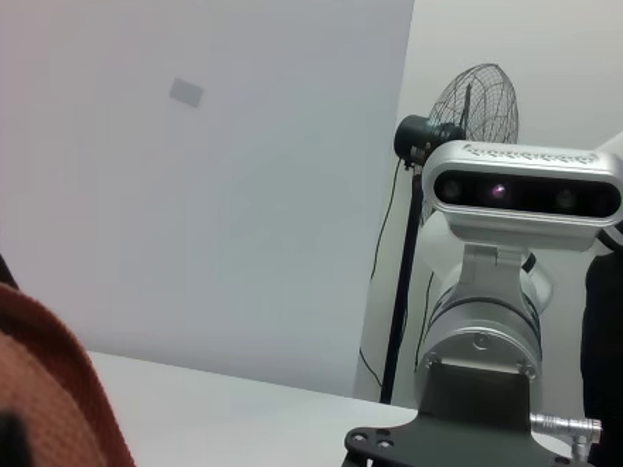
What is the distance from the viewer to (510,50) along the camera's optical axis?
1.988m

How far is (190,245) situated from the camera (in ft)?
2.887

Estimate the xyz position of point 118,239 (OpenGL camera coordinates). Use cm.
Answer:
(-19.7, -0.7, -88.1)

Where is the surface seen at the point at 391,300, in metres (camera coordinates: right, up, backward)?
(0.188, -0.158, -2.014)

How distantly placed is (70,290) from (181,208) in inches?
5.80

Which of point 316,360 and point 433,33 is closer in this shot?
point 316,360

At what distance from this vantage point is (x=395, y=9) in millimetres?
824

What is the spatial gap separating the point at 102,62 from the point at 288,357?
0.349 metres

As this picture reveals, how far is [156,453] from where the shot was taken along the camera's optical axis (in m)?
0.670

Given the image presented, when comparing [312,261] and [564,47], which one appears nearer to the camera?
[312,261]

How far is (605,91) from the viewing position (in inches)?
78.85

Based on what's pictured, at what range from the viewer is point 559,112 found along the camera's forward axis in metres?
2.014

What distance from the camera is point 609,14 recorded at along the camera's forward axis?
1972 millimetres

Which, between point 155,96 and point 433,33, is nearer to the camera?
point 155,96

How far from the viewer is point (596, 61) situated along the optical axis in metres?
1.990

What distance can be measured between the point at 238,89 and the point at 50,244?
25.0 cm

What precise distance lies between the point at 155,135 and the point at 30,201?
145 mm
